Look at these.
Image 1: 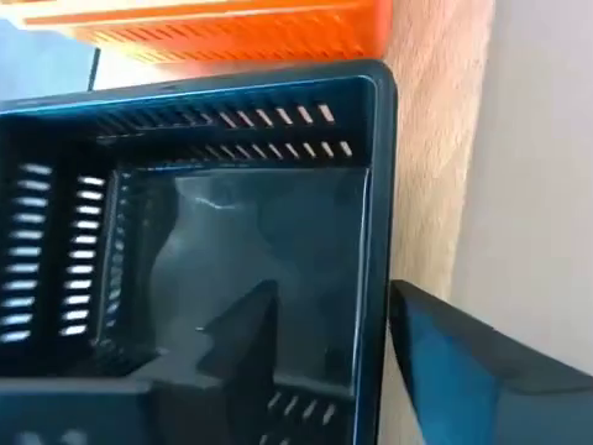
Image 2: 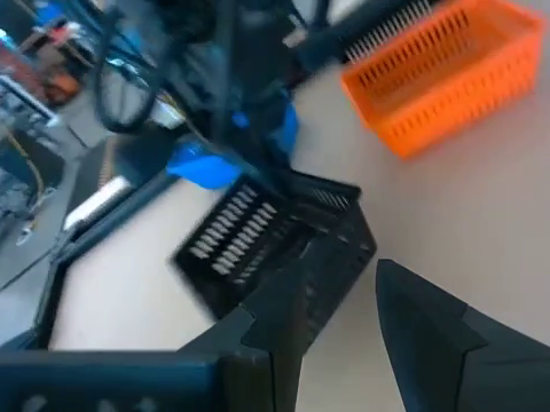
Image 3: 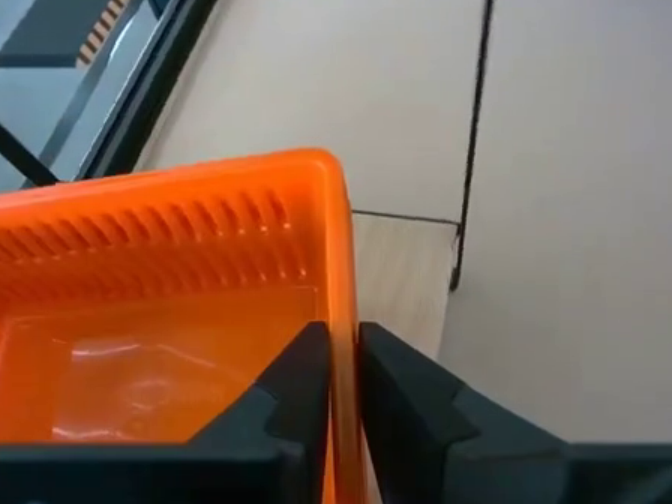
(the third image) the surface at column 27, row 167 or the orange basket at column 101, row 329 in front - The orange basket at column 101, row 329
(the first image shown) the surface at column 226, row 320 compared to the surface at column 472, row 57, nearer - The surface at column 226, row 320
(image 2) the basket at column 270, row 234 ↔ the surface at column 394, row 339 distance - 24.7 cm
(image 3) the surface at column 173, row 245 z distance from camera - 14.7 cm
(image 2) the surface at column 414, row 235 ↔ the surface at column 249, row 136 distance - 14.9 cm
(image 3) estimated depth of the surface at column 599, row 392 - 19.9 cm
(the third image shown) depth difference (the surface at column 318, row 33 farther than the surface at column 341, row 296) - 22.5 cm
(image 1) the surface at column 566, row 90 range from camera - 17.9 cm
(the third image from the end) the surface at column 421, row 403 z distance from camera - 8.2 cm
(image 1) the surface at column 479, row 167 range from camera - 19.0 cm
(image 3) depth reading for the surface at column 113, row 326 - 16.4 cm
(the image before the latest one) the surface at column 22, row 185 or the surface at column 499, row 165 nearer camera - The surface at column 499, row 165
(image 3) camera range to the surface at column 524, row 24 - 30.0 cm
